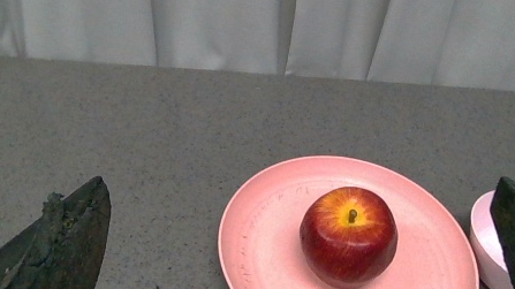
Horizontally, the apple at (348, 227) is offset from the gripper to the right.
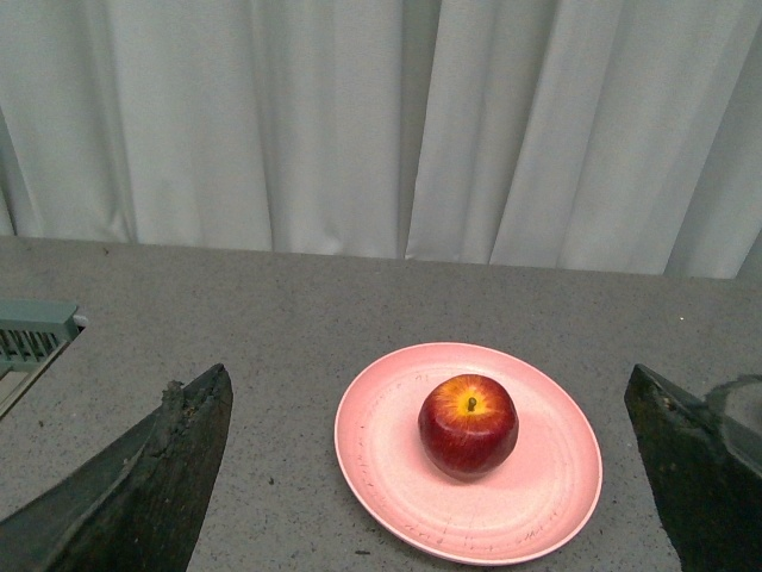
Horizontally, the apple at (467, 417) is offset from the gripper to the right.
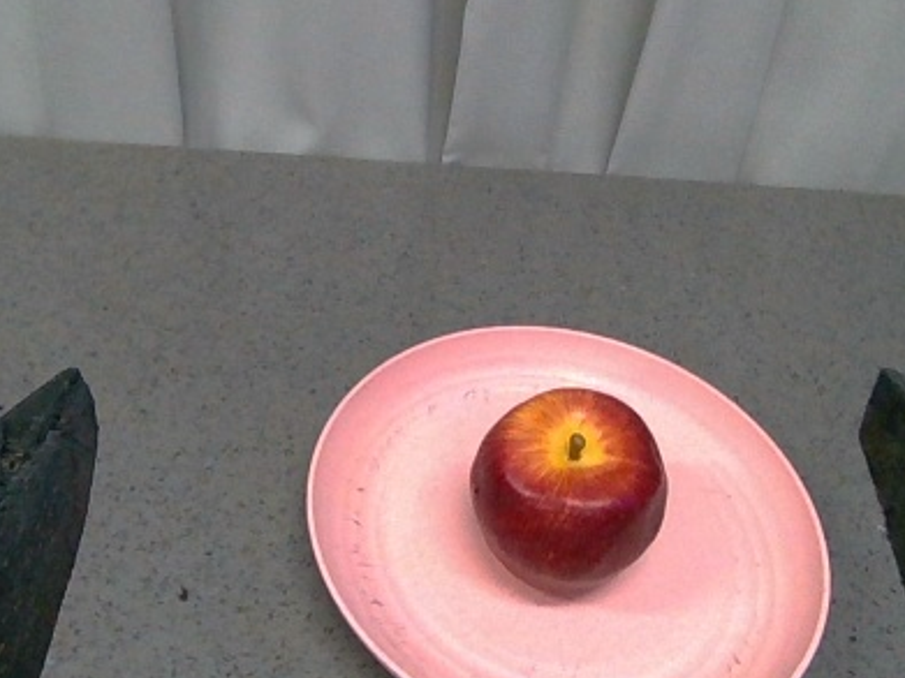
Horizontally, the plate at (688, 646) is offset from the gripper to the right.
